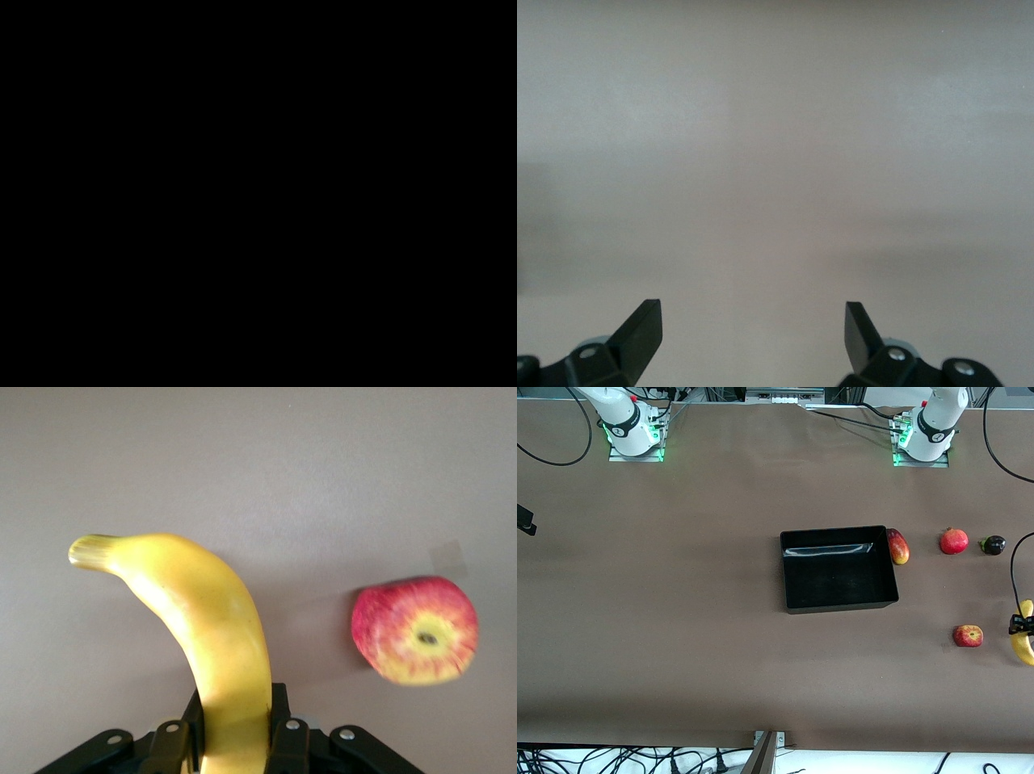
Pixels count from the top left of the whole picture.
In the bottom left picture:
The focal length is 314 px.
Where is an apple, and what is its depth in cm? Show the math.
Pixel: (416, 631)
Endpoints: (408, 580), (422, 684)
Span in pixels = sqrt((422 - 408)^2 + (684 - 580)^2) = 105 px
Physical span: about 6.1 cm
Depth = focal length * physical span / span in pixels = 314 * 6.1 / 105 = 18.2 cm
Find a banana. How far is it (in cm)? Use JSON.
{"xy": [218, 629], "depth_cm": 13.0}
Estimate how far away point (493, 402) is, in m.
0.22
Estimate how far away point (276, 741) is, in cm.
10.6
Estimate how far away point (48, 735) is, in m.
0.24
